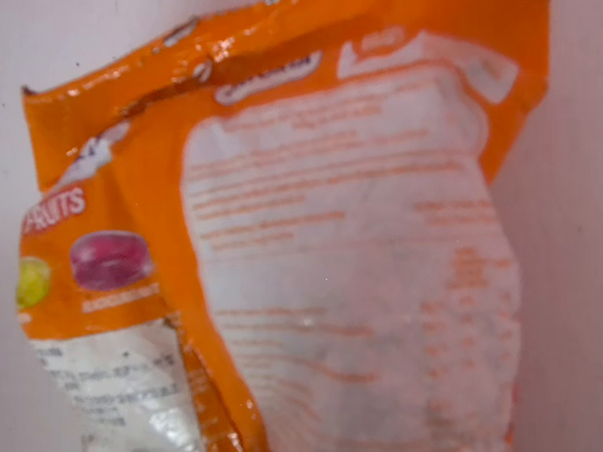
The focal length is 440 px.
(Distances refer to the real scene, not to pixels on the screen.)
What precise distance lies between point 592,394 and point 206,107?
0.10 metres

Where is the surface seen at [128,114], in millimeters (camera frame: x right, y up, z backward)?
(-32, 20, -92)

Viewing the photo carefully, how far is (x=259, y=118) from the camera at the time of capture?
0.07 metres

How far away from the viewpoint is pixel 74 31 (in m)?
0.17

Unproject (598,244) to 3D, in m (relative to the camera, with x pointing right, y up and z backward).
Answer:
(0.063, -0.004, -0.086)

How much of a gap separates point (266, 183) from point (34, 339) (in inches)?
2.47

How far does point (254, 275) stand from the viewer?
0.227 feet

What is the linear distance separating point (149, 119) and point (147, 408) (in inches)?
1.98

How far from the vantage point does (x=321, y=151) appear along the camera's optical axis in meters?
0.07

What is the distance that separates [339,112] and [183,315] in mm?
44

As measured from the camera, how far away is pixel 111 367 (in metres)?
0.09

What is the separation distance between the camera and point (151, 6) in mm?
155

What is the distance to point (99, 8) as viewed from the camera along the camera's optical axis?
0.17 m

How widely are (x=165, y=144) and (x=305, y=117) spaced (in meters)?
0.03

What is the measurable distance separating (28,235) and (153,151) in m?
0.04

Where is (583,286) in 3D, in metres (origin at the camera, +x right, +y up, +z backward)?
(0.061, -0.012, -0.087)

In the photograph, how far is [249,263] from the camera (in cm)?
7.0

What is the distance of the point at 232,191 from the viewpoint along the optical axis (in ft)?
0.24
